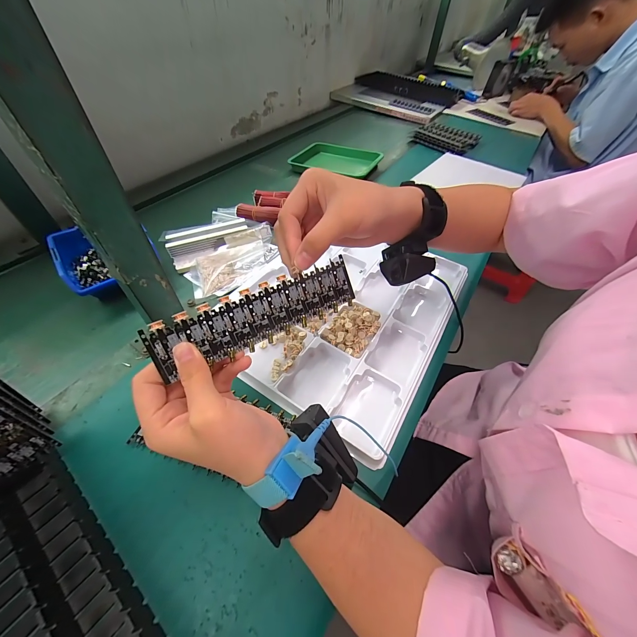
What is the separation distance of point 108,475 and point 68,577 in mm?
70

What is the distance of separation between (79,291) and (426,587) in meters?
0.495

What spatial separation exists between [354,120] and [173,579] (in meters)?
1.289

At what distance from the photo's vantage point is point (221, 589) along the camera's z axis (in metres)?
0.213

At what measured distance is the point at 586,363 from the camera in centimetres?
18.4

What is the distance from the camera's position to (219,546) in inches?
9.01

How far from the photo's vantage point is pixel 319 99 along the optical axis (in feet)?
3.539

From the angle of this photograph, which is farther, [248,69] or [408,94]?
[408,94]

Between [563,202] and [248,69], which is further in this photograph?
[248,69]

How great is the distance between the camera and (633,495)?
12.6 centimetres

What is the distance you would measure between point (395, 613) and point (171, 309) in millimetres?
346

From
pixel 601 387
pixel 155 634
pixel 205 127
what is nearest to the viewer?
pixel 601 387

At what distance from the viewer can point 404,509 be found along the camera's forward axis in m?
0.389

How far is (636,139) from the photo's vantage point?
866 millimetres

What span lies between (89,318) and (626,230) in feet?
1.984

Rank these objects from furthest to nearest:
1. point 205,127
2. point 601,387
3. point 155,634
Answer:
point 205,127 → point 155,634 → point 601,387

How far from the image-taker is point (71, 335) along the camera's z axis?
378mm

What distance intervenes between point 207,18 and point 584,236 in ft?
3.050

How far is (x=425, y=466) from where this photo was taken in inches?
16.43

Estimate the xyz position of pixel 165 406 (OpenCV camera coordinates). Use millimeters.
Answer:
(-100, 58, 177)

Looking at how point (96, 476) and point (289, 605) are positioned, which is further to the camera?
point (96, 476)

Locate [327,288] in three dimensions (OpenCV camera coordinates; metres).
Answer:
(0.008, -0.026, 0.233)

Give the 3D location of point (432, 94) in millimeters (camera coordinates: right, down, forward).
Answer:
(443, -869, 1046)
